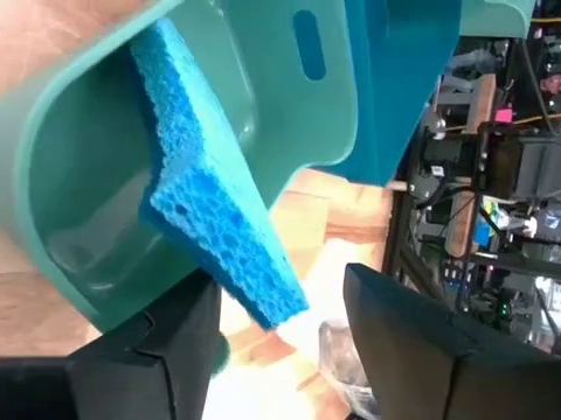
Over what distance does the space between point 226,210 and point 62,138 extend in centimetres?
8.2

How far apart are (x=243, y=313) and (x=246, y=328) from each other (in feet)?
0.045

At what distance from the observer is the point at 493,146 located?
1.508 feet

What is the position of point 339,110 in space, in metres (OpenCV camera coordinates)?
(0.029, -0.050, 0.192)

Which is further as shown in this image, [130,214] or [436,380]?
[130,214]

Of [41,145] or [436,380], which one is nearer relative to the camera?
[436,380]

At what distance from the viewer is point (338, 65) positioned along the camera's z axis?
0.181m

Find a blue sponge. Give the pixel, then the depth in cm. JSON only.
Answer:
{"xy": [215, 222], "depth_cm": 8.0}

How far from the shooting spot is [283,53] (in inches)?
7.35

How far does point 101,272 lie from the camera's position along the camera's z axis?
0.147 metres

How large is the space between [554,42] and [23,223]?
4889mm

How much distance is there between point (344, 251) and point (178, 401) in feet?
1.227

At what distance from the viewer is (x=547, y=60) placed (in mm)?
3857

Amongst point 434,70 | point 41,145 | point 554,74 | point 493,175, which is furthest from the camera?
point 554,74

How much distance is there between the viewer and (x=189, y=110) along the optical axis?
0.312ft

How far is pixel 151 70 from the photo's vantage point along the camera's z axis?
103mm

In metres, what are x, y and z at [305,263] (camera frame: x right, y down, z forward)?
(0.022, 0.047, 0.339)

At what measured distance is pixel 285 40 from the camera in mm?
182
